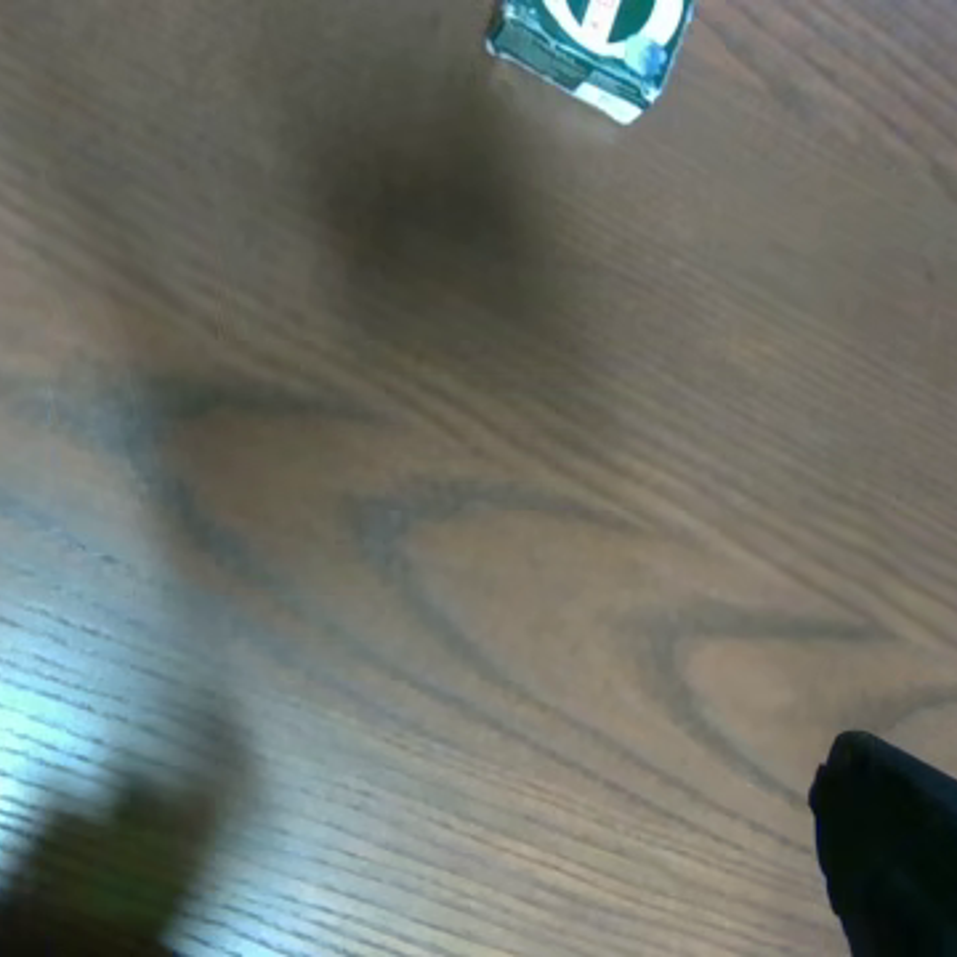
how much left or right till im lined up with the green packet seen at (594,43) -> Right by 2.7 inches
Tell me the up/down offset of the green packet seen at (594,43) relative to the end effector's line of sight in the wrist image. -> Up by 3.0 inches
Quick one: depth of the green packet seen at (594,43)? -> Around 11.4 inches
